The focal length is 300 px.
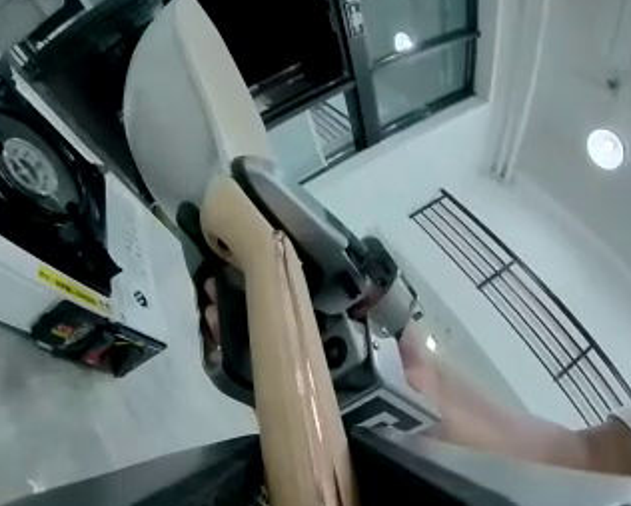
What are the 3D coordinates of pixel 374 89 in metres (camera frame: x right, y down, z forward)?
(0.639, -1.804, 3.128)

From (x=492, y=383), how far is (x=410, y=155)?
307.3 centimetres

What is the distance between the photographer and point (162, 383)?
36.3 cm

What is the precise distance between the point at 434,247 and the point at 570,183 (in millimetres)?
2211

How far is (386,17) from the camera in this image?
9.303 ft

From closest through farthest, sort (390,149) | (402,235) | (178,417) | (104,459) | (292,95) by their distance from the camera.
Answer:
(104,459), (178,417), (292,95), (390,149), (402,235)

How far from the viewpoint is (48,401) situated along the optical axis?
18.3 centimetres

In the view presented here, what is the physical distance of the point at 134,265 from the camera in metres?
0.317

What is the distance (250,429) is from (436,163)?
4279 mm

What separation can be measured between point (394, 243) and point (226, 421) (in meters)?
4.033

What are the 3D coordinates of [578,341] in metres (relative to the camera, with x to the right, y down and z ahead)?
(3.224, 0.985, 2.908)

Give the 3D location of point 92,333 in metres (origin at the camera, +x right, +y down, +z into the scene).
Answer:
(-0.192, 0.064, 0.218)

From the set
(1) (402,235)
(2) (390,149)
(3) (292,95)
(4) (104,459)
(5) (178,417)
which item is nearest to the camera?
(4) (104,459)

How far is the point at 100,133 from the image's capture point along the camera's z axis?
2.198 metres

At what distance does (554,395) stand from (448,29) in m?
4.531

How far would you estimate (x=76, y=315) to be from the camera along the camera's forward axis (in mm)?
199

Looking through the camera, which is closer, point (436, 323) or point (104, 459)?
point (104, 459)

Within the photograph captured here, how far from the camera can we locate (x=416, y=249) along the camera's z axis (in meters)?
4.120

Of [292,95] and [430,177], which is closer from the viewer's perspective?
[292,95]

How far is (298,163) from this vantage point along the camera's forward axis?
3.495 metres

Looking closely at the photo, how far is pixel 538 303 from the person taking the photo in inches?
130.24

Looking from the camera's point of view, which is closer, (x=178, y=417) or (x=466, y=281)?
(x=178, y=417)

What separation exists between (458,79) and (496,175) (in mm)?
1687
